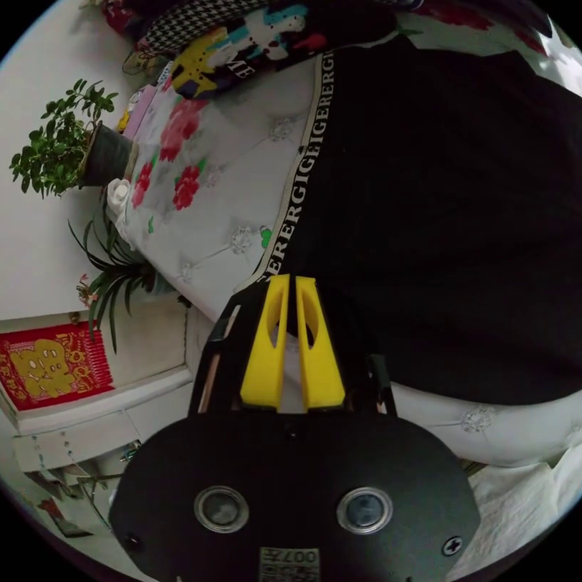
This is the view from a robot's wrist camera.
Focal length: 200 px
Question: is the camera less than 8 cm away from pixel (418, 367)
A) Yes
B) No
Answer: B

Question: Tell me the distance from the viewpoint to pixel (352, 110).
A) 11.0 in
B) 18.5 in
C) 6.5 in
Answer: C

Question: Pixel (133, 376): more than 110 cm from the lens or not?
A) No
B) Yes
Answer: B

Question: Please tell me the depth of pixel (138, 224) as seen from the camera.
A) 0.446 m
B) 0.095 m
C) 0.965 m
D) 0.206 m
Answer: A

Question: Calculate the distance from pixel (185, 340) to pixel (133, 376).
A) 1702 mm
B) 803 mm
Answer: B

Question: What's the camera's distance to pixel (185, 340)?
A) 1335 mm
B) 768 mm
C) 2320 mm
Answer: C

